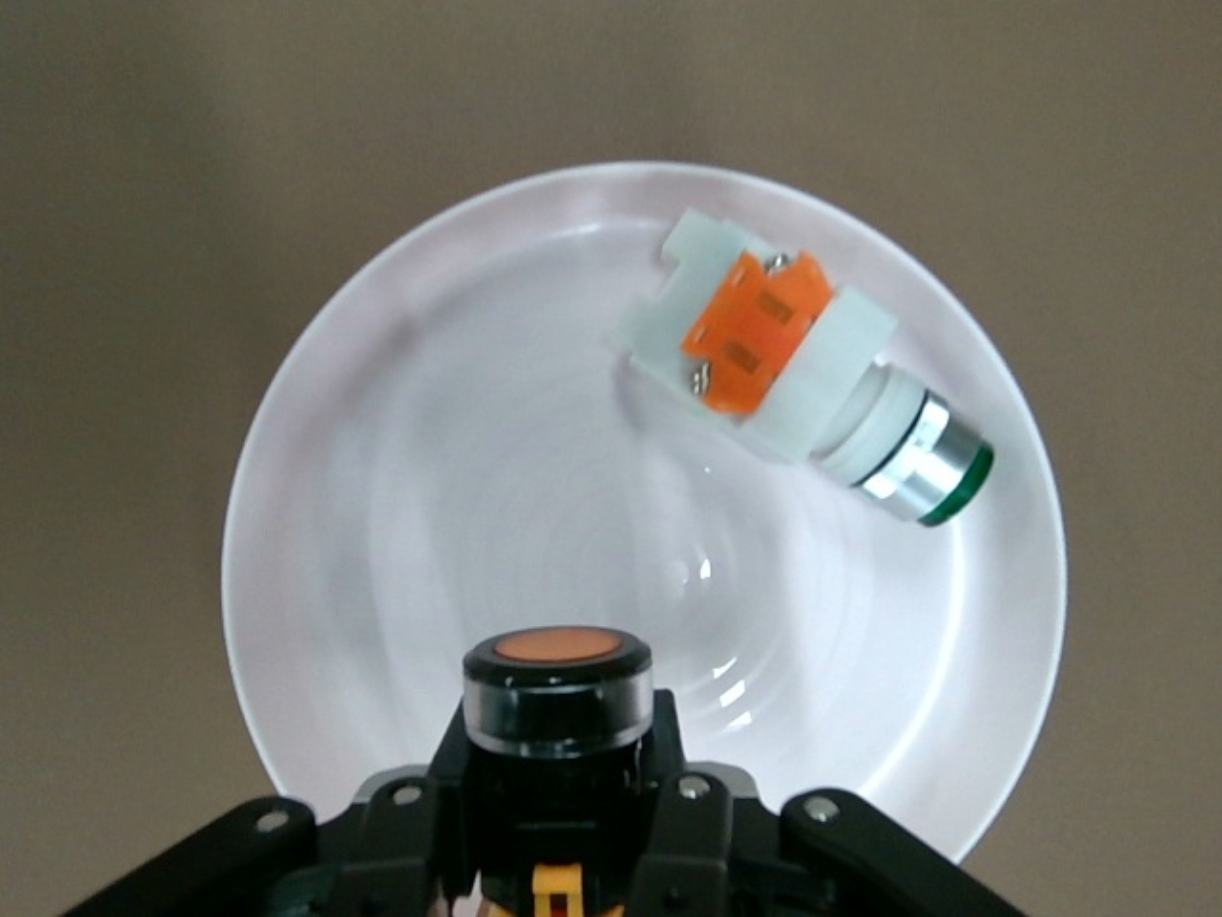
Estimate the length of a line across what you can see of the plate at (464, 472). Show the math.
True span ~ 18.0 cm
Opposite edges: (238, 473), (1061, 528)
Span in the image = sqrt((1061 - 238)**2 + (528 - 473)**2) = 825 px
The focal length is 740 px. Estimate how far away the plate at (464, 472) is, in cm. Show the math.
Depth = focal length * true span / span in the image = 740 * 18.0 / 825 = 16.1 cm
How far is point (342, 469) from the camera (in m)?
0.173
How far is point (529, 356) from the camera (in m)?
0.174
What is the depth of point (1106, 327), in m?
0.176
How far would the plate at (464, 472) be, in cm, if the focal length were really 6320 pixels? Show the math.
Depth = focal length * true span / span in the image = 6320 * 18.0 / 825 = 137.9 cm
